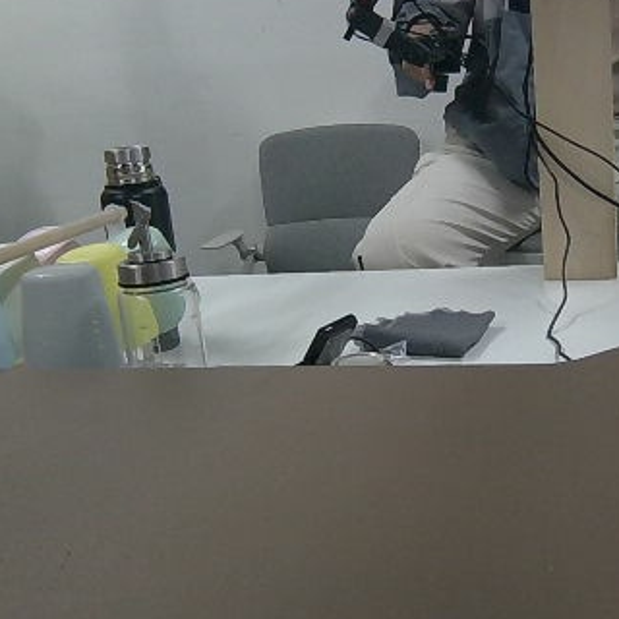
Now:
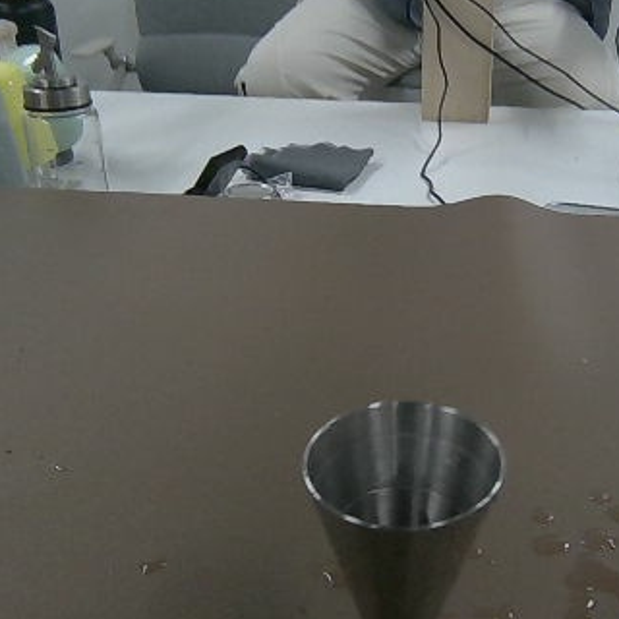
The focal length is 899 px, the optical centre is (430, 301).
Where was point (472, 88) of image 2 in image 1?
[597, 243]
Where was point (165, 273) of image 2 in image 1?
[250, 454]
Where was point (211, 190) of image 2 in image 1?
[319, 362]
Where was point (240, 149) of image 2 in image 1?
[350, 319]
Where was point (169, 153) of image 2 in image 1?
[281, 330]
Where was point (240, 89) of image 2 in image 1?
[357, 264]
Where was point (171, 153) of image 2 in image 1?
[283, 330]
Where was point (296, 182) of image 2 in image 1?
[412, 352]
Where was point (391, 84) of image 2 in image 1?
[512, 249]
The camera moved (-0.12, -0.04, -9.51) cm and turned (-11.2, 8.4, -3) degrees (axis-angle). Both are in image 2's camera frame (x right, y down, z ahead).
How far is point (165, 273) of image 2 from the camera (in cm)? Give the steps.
Match in image 1: (250, 454)
Lens distortion: small
With the camera's turn undone = (250, 454) rotated by (11.2, -8.4, 3) degrees = (107, 266)
Disparity in x = 107 - 165 = -58 px
Pixels from centre = 107 - 430 = -323 px
Depth = (focal length · move right - pixels from centre · move ahead) / disparity = (899 · (-0.12) - (-323) · (-9.51)) / (-58) = (-107.88 - 3071.73) / (-58) = -3179.61 / (-58) = 54.8 cm
